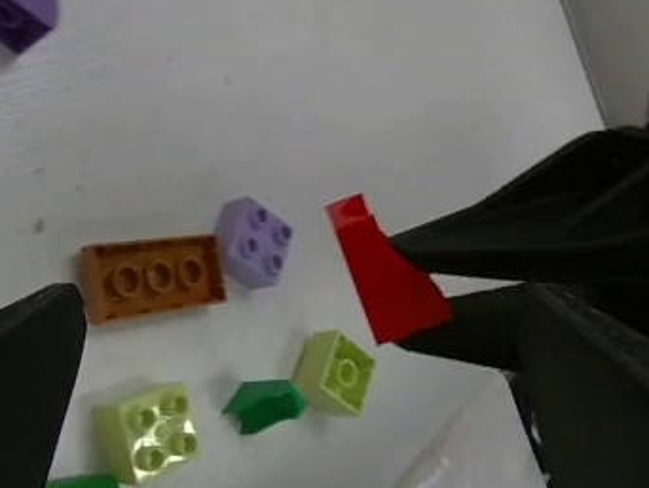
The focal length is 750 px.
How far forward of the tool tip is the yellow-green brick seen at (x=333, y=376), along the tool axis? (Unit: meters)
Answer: 0.087 meters
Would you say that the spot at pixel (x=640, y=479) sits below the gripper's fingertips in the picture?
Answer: yep
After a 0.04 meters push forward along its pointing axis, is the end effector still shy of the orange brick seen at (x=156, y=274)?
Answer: yep
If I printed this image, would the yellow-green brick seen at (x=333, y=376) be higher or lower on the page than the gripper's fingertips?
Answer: lower
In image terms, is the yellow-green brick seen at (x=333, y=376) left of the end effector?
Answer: nope
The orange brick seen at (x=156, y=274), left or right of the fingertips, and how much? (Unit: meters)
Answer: left by 0.065 meters
